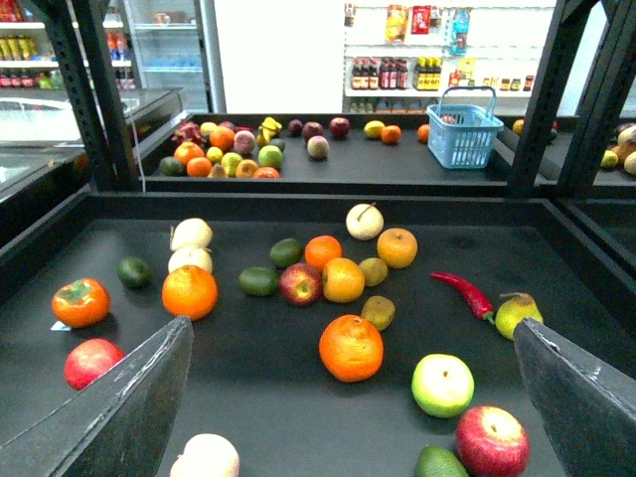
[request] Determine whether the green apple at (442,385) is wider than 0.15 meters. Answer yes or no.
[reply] no
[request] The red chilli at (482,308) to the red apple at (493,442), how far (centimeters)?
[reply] ~31.0 centimeters
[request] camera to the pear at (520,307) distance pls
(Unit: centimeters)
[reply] 67.0 centimeters or so.
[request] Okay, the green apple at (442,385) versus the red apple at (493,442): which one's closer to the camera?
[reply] It's the red apple.
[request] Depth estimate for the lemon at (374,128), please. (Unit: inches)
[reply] Its depth is about 74.8 inches.
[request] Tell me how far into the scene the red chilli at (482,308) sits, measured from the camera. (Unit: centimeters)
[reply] The red chilli at (482,308) sits about 73.4 centimeters away.
